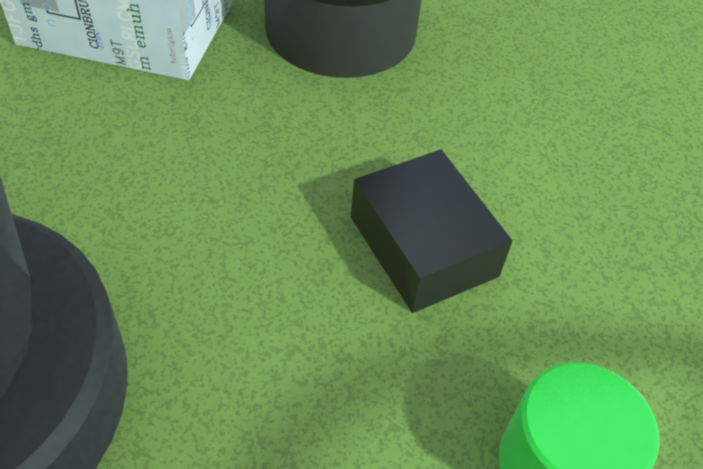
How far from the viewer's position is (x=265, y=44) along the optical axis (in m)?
0.376

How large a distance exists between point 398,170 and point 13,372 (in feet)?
0.500

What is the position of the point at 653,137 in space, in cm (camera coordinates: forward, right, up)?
(35.1, 13.8, 4.4)

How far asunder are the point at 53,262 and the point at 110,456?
65mm

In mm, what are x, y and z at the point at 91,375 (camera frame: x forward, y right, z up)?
(226, -76, -41)

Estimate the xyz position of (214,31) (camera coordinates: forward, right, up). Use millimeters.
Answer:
(376, -67, 99)

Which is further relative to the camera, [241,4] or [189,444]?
[241,4]

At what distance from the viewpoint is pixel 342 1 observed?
0.330 meters

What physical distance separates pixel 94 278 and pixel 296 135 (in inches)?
4.83

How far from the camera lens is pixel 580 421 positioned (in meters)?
0.225

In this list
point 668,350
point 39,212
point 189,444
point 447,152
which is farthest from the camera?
point 447,152

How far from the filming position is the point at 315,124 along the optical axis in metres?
0.344

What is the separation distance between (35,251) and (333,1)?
163 millimetres

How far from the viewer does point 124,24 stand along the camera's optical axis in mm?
338

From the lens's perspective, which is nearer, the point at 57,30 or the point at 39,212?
the point at 39,212

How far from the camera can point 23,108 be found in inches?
13.36

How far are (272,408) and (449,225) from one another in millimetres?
91

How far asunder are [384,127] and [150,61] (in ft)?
0.364

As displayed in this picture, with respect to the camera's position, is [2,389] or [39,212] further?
[39,212]

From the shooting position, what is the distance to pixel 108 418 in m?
0.238

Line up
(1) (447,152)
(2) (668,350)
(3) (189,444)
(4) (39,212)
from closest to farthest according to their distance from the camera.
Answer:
(3) (189,444), (2) (668,350), (4) (39,212), (1) (447,152)

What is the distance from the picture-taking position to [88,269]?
0.250 meters

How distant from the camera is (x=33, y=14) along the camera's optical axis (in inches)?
13.63
